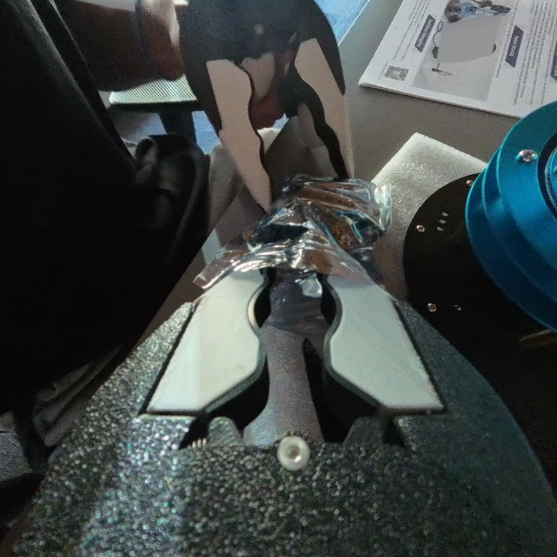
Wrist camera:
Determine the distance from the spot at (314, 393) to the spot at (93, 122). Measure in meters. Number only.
0.289
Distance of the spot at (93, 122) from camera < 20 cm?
no
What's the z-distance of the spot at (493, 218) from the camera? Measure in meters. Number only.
0.115
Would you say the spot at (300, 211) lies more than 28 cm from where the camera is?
no
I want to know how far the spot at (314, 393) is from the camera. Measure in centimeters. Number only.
15.8
